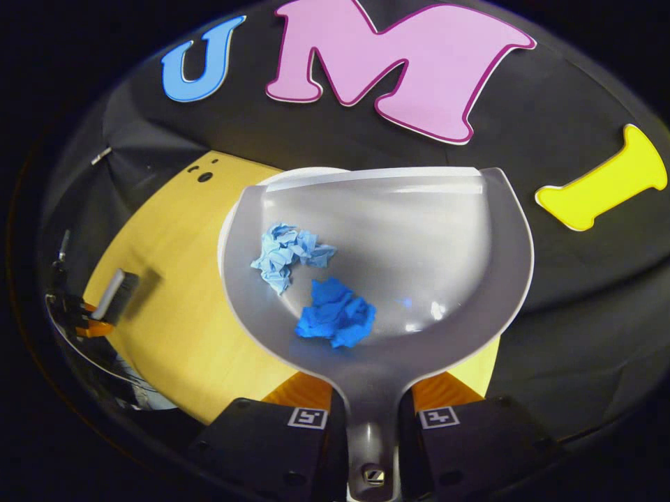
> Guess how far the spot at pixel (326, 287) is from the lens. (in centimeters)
14.3
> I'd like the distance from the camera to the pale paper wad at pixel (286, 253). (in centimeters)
15.5
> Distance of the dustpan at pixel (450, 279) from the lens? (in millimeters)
125
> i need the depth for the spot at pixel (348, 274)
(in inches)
5.7
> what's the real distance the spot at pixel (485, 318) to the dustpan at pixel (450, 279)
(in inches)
1.5
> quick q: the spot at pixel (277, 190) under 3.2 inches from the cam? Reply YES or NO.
NO.
